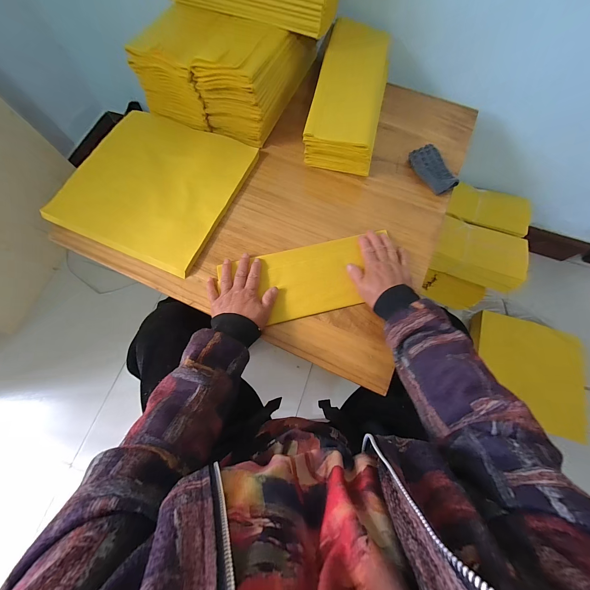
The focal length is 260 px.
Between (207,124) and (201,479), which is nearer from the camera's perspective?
(201,479)

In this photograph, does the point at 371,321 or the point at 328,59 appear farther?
the point at 328,59

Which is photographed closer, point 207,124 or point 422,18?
point 207,124

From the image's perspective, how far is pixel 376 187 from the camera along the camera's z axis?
513 millimetres

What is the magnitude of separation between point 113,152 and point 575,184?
129.6 cm

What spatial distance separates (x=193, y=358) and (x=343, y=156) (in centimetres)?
43.2

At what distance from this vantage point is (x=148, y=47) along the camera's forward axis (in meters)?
0.460

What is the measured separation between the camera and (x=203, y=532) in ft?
0.537

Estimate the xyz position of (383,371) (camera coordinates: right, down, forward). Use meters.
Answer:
(0.139, 0.121, 0.405)

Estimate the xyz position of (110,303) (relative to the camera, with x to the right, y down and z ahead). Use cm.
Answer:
(-67.5, 2.9, 94.0)

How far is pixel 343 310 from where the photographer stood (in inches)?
17.15

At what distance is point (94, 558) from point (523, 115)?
142.6cm

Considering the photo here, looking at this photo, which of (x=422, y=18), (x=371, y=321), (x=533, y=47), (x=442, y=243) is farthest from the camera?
(x=422, y=18)

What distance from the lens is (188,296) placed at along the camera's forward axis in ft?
1.460

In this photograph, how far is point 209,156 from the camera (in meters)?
0.530

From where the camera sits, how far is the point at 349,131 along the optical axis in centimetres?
46.2

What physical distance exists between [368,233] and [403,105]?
0.349 m

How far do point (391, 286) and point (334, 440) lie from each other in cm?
23.5

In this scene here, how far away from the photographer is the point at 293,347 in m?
0.423

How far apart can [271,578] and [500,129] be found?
1381 mm

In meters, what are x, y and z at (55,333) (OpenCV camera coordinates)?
(-0.822, 0.132, 0.884)

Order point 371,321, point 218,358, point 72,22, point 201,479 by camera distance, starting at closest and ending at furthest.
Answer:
point 201,479
point 218,358
point 371,321
point 72,22

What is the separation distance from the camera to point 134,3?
38.61 inches
